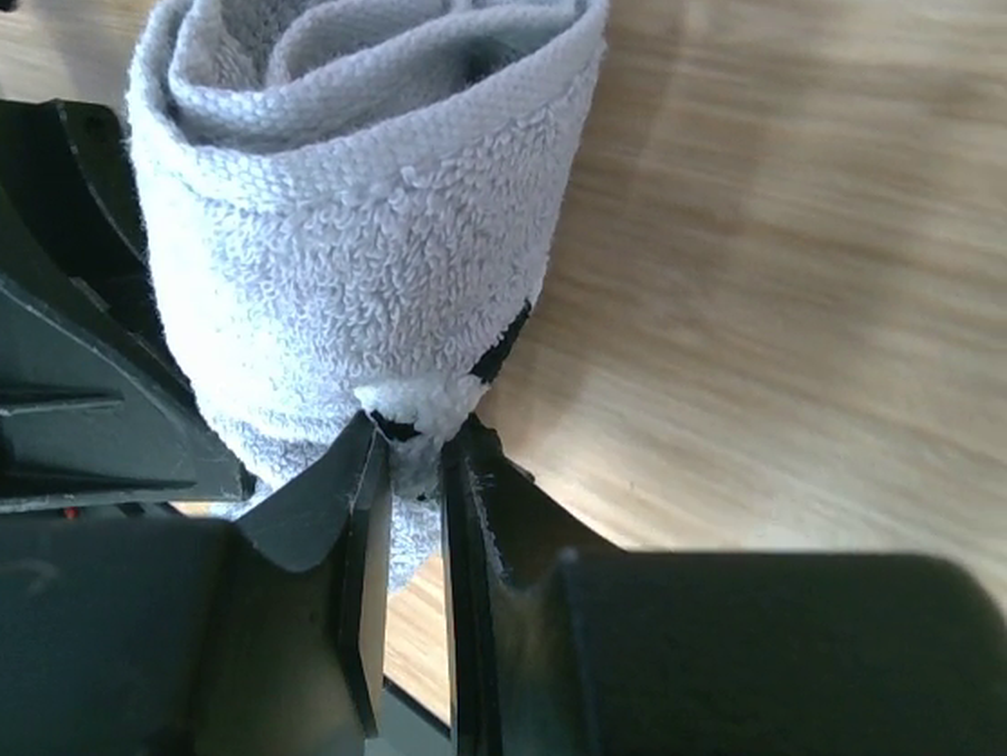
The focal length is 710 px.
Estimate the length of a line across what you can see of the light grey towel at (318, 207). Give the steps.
Physical size ≈ 6.4 cm
Edge pixels: (135, 158), (545, 268)
Size in the image = sqrt((545 - 135)^2 + (268 - 158)^2) = 424 px
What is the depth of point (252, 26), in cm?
10.5
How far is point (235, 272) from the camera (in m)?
0.101
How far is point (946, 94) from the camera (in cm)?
8.8
